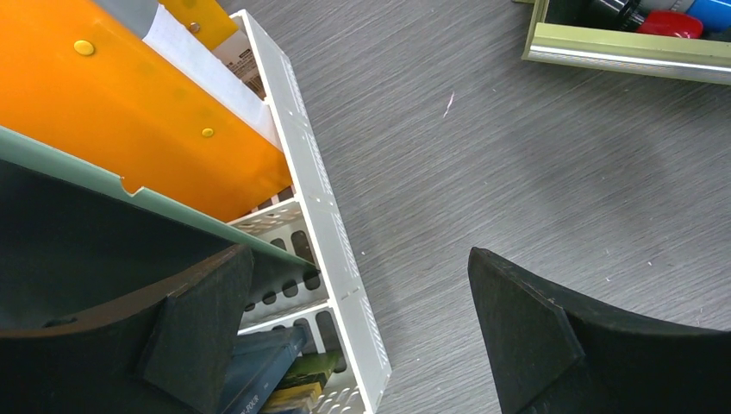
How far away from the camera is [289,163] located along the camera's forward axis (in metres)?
0.280

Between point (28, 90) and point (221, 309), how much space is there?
16.6cm

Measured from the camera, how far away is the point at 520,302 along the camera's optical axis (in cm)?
10.1

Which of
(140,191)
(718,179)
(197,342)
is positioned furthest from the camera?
(718,179)

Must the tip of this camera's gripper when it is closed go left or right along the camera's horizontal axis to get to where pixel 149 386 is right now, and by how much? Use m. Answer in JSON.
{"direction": "left", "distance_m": 0.043}

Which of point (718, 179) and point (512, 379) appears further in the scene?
point (718, 179)

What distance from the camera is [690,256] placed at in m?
0.298

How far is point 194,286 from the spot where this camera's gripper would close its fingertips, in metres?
0.066

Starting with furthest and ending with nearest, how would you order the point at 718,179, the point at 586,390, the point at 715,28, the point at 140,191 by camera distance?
the point at 718,179 > the point at 715,28 > the point at 140,191 > the point at 586,390

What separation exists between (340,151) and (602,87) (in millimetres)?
241

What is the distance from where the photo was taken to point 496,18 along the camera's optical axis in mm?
345

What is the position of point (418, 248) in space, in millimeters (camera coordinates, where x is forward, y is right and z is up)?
(343, 49, -38)

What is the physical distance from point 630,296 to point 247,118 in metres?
0.336

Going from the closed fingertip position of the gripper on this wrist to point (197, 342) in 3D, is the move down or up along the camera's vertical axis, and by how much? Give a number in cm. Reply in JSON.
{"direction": "down", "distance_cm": 1.9}

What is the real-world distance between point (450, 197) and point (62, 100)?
28.3cm

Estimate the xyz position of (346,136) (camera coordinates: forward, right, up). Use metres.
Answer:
(0.366, -0.019, 0.070)

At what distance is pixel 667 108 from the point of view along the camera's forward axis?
31.0 centimetres

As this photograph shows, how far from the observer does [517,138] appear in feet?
1.092

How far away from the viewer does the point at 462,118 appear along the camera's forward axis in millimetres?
344

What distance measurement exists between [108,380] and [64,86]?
19.0 cm

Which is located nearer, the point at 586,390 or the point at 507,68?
the point at 586,390

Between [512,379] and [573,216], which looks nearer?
[512,379]

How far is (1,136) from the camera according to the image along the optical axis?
0.121 metres

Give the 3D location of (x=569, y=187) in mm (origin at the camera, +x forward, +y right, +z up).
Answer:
(321, 177, 17)

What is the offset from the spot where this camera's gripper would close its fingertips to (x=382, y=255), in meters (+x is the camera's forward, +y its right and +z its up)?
(0.200, 0.019, -0.027)

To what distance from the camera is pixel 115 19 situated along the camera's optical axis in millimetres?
180

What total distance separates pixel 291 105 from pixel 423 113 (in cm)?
12.2
